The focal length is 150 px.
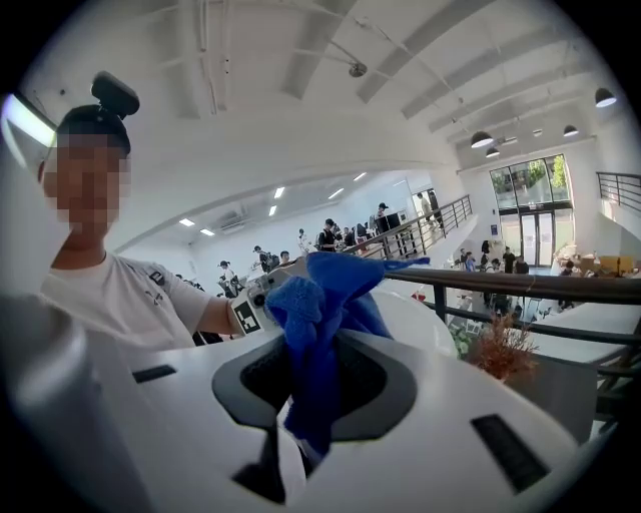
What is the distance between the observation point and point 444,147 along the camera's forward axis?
3.941m

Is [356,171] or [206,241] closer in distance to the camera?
[356,171]

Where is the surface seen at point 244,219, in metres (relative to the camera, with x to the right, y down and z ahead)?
(-3.175, -1.476, 5.942)

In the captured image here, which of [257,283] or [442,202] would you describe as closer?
[257,283]

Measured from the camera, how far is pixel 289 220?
6.875 metres

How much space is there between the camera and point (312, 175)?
1946mm

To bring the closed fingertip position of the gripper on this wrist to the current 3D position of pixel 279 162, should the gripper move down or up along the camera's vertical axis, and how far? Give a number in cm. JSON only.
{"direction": "up", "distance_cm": 125.6}

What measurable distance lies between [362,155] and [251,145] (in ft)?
5.870

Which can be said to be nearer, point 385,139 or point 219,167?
point 219,167

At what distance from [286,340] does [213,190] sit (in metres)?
2.025

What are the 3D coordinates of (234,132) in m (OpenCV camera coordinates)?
(-1.128, -1.619, 1.528)

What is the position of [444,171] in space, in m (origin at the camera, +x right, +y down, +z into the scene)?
(4.297, -2.878, 3.989)

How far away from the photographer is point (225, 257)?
5855 millimetres

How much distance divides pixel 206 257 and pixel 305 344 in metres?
7.252

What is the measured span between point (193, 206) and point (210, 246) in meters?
5.263

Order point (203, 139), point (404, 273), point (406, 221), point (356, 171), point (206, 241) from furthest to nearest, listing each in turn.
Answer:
1. point (206, 241)
2. point (406, 221)
3. point (356, 171)
4. point (203, 139)
5. point (404, 273)

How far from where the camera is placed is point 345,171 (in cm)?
216.2

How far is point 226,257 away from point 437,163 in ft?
27.702

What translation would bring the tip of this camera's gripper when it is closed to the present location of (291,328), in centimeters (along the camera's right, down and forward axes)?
(-1.0, -0.8, -1.9)

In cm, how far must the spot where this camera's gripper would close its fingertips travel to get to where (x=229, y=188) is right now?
197.6

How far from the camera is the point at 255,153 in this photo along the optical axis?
1653 mm

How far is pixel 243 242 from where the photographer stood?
615.8 centimetres

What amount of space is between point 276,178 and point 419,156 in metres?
3.793

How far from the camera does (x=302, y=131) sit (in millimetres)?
1890

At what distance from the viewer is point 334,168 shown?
2074mm

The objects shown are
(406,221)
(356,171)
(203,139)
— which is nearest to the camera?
(203,139)

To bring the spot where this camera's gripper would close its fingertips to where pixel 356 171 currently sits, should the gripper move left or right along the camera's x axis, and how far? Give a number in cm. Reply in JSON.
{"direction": "right", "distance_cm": 59.9}
